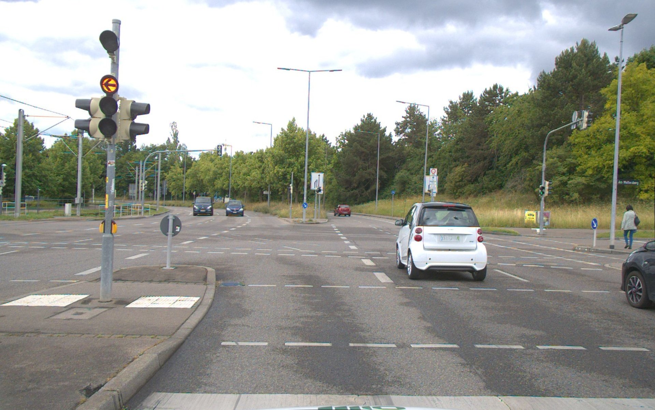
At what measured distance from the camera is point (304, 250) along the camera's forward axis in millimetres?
17998

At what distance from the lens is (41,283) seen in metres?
9.97

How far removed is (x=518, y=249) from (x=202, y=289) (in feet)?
46.5

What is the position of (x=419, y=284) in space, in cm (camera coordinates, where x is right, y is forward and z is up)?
(167, 1061, -152)

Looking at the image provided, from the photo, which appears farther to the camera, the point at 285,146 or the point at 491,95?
the point at 491,95

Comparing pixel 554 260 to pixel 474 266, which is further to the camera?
pixel 554 260

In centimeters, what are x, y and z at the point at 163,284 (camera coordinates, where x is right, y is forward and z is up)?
(-299, 975, -140)

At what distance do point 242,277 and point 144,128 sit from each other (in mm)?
4027

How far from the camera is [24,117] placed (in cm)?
6886

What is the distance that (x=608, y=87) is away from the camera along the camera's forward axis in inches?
1965

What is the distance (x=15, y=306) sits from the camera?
24.8ft

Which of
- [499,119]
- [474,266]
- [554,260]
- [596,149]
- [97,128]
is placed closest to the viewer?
[97,128]

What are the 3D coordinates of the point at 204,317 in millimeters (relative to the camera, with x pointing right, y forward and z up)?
(-1649, 7103, -1425)

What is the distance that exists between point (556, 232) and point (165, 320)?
104ft

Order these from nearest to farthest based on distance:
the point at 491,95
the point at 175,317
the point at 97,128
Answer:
the point at 175,317, the point at 97,128, the point at 491,95

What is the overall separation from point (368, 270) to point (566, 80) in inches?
1884

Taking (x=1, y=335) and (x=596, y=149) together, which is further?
(x=596, y=149)

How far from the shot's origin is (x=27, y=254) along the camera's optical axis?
49.9 feet

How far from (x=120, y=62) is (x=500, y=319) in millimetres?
6360

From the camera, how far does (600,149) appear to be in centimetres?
4777

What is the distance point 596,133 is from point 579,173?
3.58 metres

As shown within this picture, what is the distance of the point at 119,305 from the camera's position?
309 inches

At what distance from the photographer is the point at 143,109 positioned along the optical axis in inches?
307
